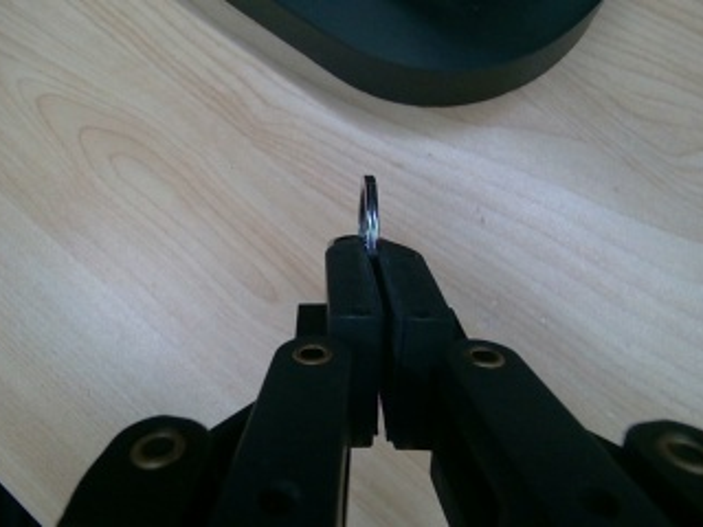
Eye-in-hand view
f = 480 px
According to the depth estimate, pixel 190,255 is 20.5 centimeters from the camera.
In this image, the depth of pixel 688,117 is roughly 20.4 centimeters.
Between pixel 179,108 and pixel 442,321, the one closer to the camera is pixel 442,321.
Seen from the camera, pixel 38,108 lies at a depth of 22.1 centimeters.
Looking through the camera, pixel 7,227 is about 21.2 centimeters away.
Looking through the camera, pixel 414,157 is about 20.7 centimeters away.
